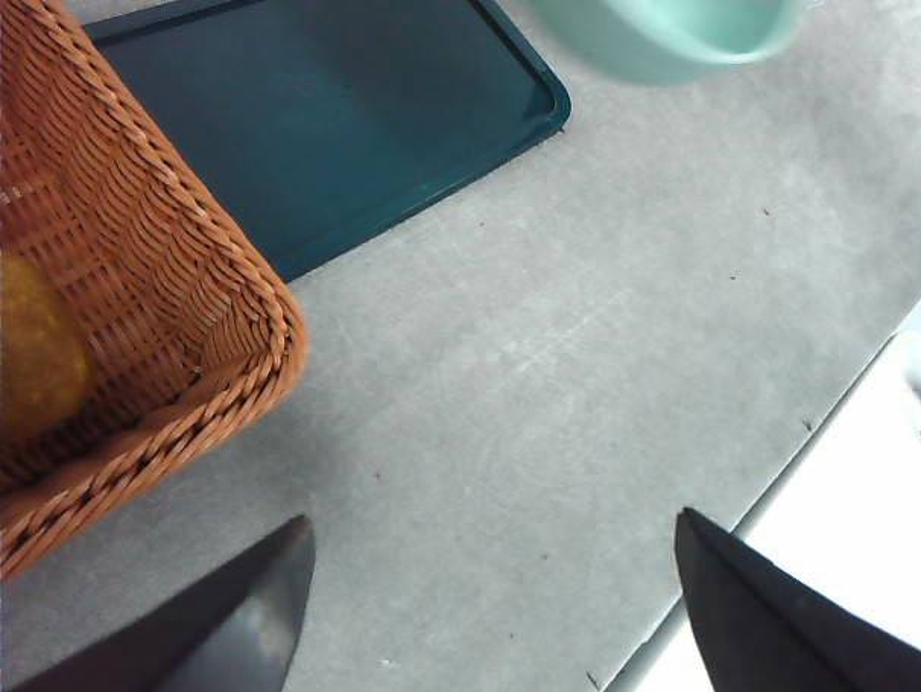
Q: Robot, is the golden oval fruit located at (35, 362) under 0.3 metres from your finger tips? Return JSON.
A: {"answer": true}
